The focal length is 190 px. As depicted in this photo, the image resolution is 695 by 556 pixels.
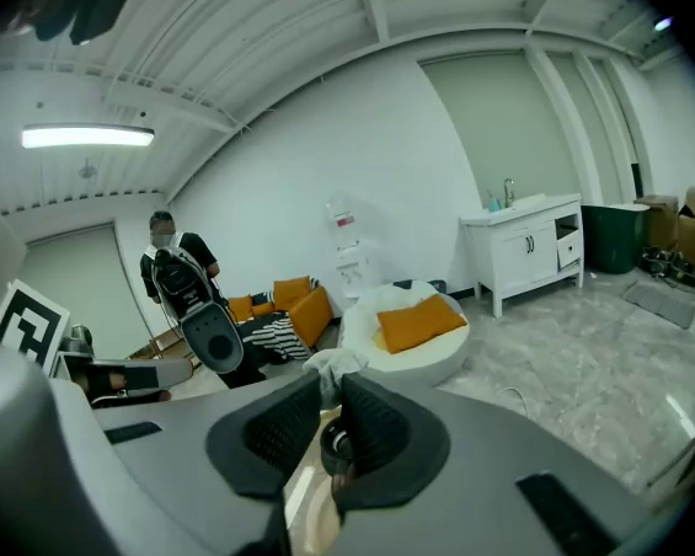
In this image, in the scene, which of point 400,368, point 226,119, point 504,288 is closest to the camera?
point 400,368

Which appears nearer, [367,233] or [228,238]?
[367,233]

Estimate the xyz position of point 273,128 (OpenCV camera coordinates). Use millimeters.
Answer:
(-809, -1705, 1661)

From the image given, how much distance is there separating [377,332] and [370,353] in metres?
0.227

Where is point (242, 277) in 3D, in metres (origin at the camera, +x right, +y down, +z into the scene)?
(-1.426, -0.006, 2.308)

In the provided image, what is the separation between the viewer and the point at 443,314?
1.208m

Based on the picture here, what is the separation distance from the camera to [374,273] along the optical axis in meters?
1.672

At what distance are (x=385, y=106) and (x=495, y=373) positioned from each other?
229.8 cm

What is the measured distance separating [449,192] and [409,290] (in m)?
0.988

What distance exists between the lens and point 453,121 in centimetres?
133.0

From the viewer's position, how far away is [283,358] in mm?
1688

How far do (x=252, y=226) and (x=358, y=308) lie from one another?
164.2 cm

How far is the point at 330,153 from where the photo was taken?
1641 millimetres

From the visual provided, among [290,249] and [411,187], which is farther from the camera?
[290,249]

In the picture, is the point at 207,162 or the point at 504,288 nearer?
the point at 504,288

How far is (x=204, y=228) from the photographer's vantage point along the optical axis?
2.250 metres

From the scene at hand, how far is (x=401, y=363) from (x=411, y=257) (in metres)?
1.078

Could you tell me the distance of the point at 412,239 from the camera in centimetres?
172.0

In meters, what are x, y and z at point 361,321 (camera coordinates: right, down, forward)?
(0.101, 0.321, 1.346)

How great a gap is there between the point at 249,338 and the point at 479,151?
2958 millimetres

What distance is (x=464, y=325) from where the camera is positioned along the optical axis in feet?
3.590

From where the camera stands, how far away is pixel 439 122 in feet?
4.391

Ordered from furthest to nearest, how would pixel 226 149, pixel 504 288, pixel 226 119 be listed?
pixel 226 149 > pixel 226 119 > pixel 504 288
